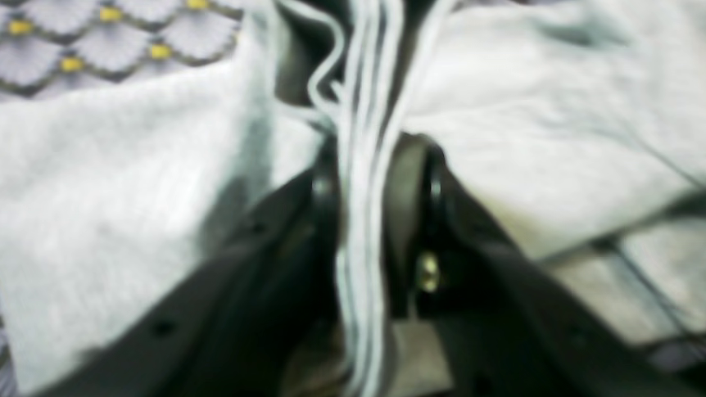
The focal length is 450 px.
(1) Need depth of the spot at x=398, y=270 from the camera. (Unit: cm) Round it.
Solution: 10 centimetres
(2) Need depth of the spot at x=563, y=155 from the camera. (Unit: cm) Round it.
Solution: 18 centimetres
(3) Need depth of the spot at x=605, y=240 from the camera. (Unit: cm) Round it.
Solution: 18 centimetres
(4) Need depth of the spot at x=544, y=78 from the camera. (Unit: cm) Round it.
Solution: 18 centimetres
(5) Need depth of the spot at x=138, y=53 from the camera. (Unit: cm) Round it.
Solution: 20 centimetres
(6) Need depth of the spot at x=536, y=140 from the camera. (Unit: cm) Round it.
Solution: 18 centimetres
